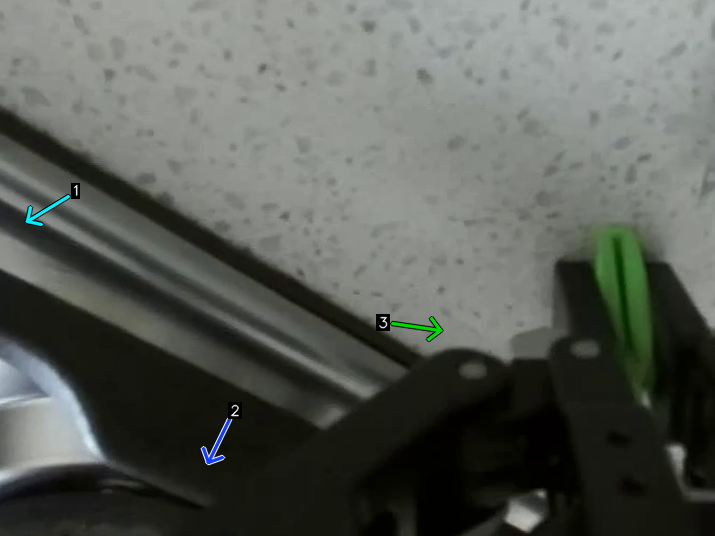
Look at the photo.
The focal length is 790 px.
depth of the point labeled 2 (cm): 15
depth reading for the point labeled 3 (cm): 18
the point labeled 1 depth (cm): 15
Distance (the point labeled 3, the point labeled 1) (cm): 8
